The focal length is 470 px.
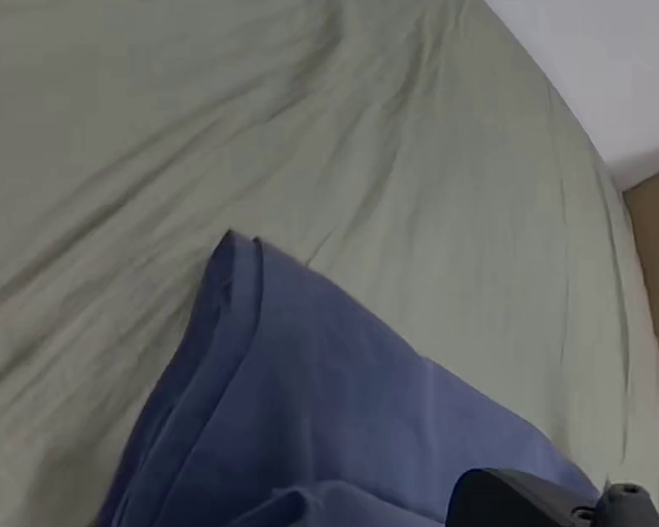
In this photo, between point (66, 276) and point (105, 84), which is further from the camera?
point (105, 84)

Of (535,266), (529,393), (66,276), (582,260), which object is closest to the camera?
(66,276)

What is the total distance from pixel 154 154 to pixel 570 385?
421 mm

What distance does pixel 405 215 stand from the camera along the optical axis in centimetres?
31.0

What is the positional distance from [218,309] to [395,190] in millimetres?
174

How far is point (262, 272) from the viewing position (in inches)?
7.74

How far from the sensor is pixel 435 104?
0.434 metres

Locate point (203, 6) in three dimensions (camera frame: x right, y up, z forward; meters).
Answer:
(-0.071, 0.163, 0.263)

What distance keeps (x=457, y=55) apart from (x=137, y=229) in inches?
21.02

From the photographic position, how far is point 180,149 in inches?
7.93

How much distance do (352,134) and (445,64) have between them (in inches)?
11.11

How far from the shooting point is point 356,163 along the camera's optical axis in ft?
0.968

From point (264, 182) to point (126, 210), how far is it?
7.8 centimetres

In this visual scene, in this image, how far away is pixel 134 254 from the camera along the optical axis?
165 millimetres

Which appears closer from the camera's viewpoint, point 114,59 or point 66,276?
point 66,276

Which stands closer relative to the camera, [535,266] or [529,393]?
[529,393]

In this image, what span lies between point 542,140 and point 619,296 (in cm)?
28.0

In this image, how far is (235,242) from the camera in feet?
0.646

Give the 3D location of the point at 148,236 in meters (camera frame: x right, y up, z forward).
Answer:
(-0.069, 0.010, 0.172)

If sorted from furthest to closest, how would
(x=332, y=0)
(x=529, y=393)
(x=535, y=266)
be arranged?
(x=535, y=266)
(x=332, y=0)
(x=529, y=393)

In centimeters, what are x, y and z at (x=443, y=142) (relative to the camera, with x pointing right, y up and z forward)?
(10.3, 10.4, 40.7)

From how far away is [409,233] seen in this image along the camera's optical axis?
0.305m

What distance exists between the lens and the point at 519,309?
15.19 inches
